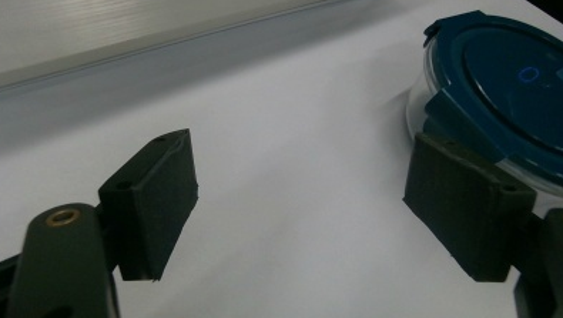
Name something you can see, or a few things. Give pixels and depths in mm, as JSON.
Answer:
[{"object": "container", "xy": [519, 94], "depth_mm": 175}]

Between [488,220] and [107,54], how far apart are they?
239 millimetres

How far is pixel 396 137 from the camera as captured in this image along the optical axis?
0.24 meters

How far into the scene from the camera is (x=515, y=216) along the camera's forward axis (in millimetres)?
74

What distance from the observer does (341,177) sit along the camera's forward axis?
0.21 meters

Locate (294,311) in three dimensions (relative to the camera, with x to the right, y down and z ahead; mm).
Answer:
(7, 79, 159)

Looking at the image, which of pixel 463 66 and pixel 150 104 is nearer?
pixel 463 66

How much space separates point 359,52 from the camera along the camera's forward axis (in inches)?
11.52

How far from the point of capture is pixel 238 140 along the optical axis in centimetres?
20.8

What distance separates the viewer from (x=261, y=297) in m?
0.16

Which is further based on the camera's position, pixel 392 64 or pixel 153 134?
pixel 392 64

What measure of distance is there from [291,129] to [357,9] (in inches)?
7.58

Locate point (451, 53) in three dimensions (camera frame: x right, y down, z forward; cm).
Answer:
(10.4, -6.5, 18.9)

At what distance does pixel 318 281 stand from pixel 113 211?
0.418ft

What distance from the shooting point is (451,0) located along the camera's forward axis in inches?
15.57

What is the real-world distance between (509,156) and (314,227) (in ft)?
0.36

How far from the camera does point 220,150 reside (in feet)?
0.66

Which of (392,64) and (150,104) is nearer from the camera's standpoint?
(150,104)
